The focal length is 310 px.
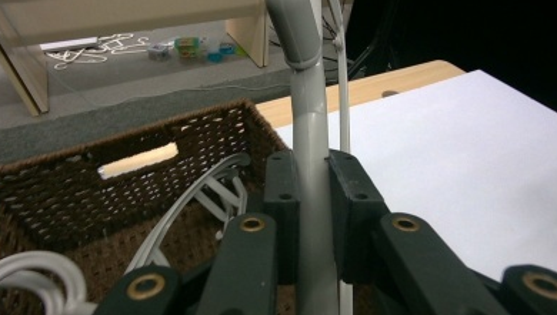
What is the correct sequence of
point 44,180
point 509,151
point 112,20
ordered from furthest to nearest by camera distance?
1. point 112,20
2. point 509,151
3. point 44,180

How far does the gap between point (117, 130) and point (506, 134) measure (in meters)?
1.419

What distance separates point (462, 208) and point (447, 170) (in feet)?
0.230

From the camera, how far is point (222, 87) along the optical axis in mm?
1684

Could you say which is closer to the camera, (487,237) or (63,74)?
(487,237)

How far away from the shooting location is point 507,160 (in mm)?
488

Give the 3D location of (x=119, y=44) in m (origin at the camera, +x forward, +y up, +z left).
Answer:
(1.935, 0.705, 0.993)

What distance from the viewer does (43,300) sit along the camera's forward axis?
22.4 centimetres

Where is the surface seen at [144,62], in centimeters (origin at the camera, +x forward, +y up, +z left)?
(180.9, 55.8, 77.8)

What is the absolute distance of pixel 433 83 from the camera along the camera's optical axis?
66.2 centimetres

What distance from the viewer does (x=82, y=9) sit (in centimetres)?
126.0

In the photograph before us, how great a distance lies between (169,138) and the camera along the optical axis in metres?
0.326

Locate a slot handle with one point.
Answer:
[137,160]

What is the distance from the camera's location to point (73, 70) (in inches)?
66.84

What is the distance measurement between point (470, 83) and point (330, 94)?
12.32 inches

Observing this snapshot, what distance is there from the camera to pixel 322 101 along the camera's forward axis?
12.1cm

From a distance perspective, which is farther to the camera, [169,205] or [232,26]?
[232,26]

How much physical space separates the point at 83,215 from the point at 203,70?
158.0cm
